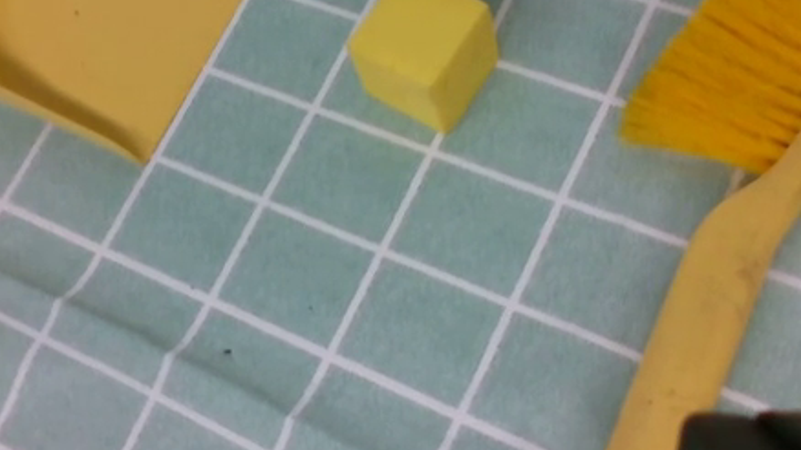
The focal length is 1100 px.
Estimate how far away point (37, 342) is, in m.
0.381
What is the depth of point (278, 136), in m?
0.391
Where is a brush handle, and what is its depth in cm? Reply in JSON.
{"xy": [688, 341], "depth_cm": 31.5}
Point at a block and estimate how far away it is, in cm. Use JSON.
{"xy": [427, 46], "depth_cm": 35.2}
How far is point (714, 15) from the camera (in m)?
0.355
